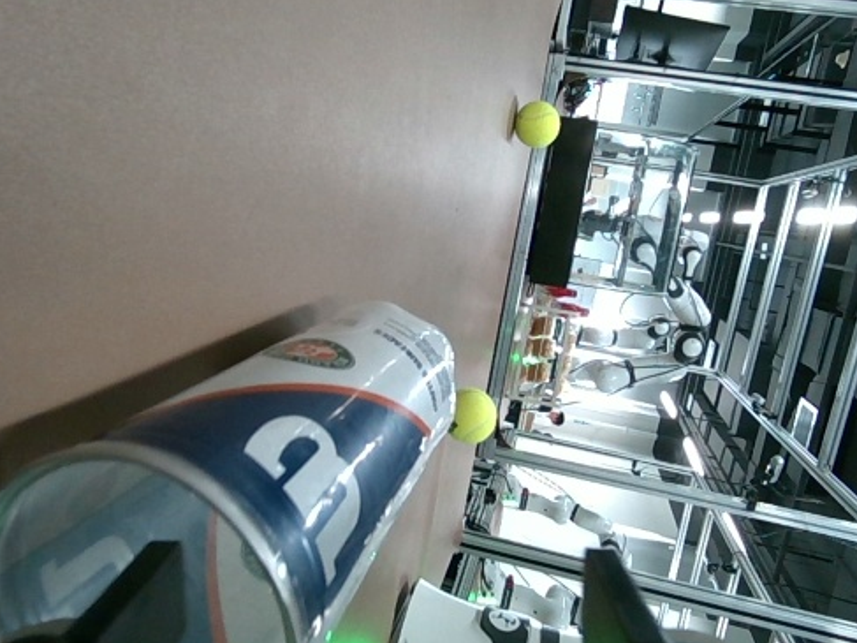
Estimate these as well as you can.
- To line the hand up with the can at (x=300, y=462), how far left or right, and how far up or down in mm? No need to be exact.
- 19 mm to the left and 31 mm up
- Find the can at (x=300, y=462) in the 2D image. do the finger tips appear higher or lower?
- lower
